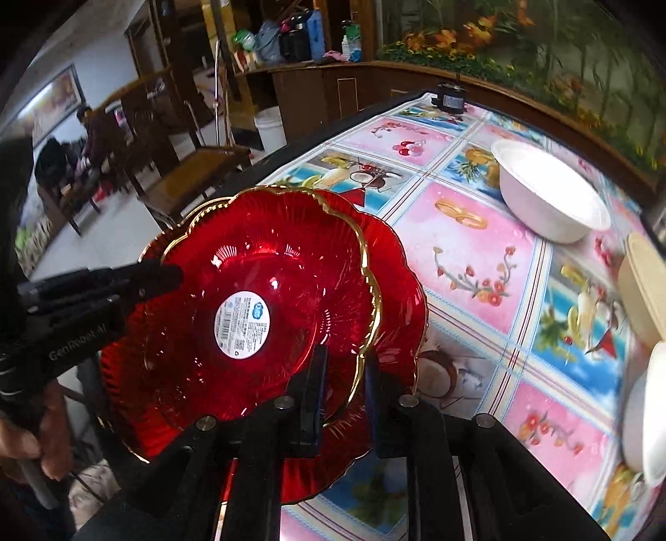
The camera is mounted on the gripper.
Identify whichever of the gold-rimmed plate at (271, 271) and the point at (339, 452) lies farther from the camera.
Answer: the gold-rimmed plate at (271, 271)
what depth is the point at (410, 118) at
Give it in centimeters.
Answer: 36.0 cm
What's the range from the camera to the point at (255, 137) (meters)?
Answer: 1.813 m
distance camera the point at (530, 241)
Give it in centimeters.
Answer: 19.4 cm
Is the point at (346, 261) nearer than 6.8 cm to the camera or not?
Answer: no
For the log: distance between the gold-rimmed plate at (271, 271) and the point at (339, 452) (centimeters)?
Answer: 12.1 cm
